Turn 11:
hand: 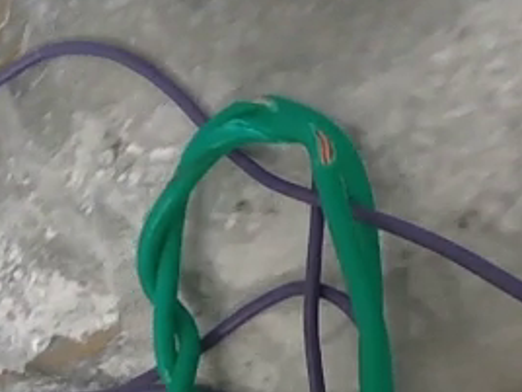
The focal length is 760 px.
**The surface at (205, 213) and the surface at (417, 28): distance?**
approx. 3.9 centimetres

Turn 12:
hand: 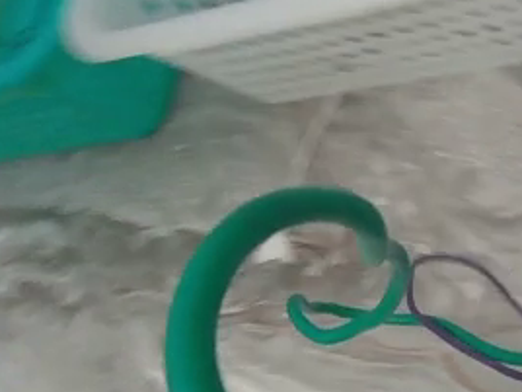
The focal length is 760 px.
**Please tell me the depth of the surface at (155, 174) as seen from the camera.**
approx. 43.7 centimetres

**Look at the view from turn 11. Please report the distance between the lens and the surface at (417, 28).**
approx. 9.3 centimetres

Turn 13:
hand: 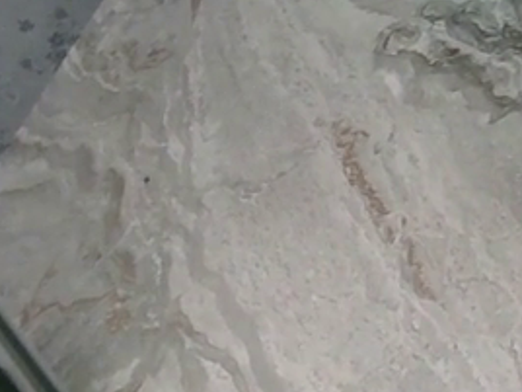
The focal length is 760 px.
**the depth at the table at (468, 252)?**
approx. 33.3 centimetres

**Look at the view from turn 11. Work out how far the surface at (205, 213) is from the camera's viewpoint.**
approx. 10.8 centimetres

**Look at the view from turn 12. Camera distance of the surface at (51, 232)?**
approx. 46.6 centimetres

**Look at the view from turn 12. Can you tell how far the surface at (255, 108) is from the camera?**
approx. 41.4 centimetres

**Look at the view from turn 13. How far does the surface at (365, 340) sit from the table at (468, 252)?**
approx. 6.3 centimetres

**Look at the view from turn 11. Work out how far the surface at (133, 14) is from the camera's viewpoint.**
approx. 11.2 centimetres

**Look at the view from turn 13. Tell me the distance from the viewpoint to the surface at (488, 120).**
approx. 35.4 centimetres

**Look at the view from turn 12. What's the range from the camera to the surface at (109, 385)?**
approx. 38.1 centimetres

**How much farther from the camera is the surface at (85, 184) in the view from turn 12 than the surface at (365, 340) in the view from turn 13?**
12.0 centimetres

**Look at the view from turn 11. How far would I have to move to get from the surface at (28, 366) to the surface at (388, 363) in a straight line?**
approx. 6.6 centimetres

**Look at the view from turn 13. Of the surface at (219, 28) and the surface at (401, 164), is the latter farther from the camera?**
no

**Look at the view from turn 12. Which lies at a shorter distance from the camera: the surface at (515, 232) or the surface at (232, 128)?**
the surface at (515, 232)

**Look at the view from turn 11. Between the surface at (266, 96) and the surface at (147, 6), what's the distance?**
approx. 2.3 centimetres

